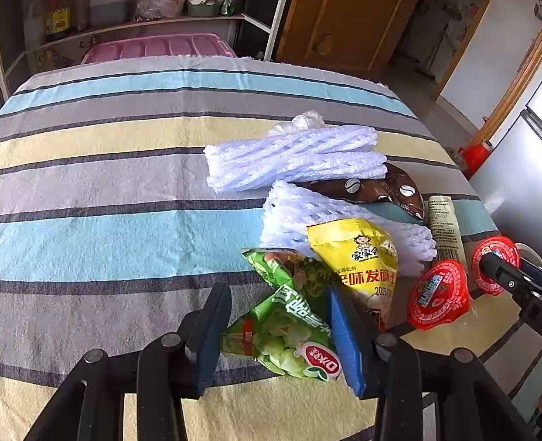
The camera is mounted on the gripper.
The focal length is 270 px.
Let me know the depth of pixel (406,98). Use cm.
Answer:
It's 185.7 cm away.
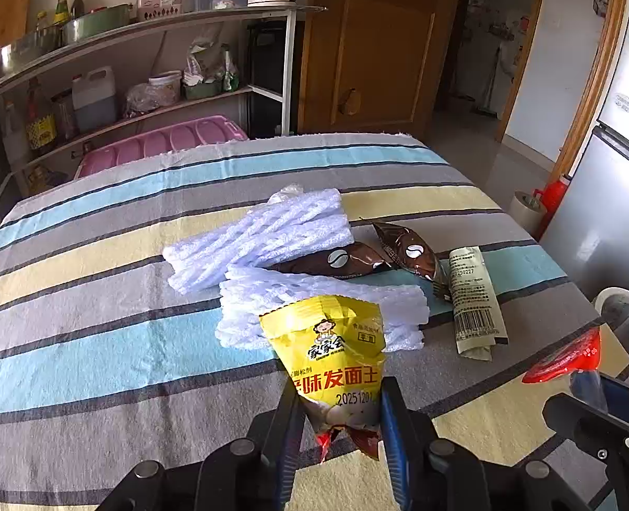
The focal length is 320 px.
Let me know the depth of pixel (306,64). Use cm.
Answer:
It's 104.4 cm away.
